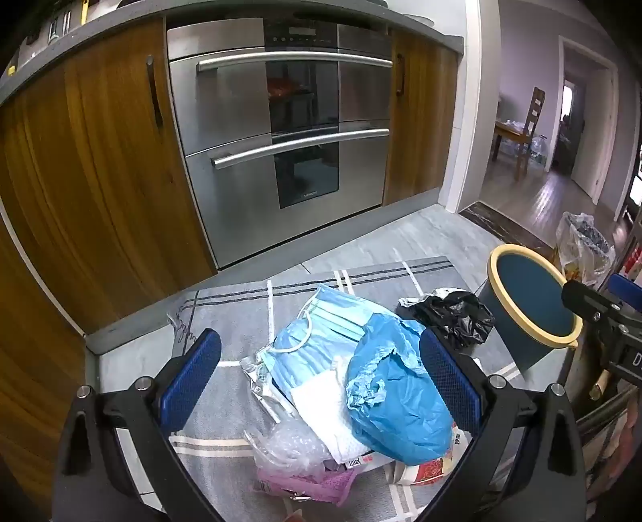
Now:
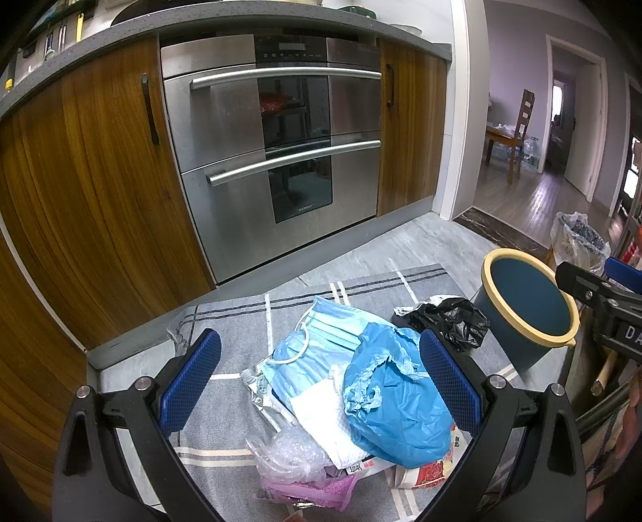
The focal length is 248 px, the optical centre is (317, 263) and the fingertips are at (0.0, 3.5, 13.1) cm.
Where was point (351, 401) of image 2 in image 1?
[355, 395]
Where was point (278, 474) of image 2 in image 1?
[276, 467]
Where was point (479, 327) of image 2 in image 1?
[484, 323]
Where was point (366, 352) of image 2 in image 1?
[370, 344]
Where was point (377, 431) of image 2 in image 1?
[380, 426]
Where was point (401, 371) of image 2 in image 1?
[405, 364]
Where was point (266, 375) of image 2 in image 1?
[266, 363]
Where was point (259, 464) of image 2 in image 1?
[257, 456]
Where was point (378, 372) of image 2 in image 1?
[383, 365]
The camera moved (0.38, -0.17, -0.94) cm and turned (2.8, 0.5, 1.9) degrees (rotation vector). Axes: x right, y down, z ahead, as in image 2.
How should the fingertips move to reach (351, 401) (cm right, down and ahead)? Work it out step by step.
Same point in image 1: (355, 395)
Lens distortion: too large to triangulate
Depth ≈ 17.6 cm
Right of the camera ≈ 2.7 cm
Down from the camera ≈ 11.1 cm
Offset = (right, down, depth) − fingertips = (2.7, 11.1, 17.6) − (0.0, 3.5, 13.1) = (2.7, 7.6, 4.5) cm
Between the fingers? no
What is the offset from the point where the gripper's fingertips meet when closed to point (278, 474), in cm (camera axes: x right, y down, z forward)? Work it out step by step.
Same point in image 1: (276, 467)
Lens distortion: too large to triangulate
Depth ≈ 16.3 cm
Right of the camera ≈ -3.6 cm
Down from the camera ≈ 19.3 cm
Offset = (right, down, depth) − fingertips = (-3.6, 19.3, 16.3) − (0.0, 3.5, 13.1) = (-3.6, 15.8, 3.2) cm
Between the fingers? no
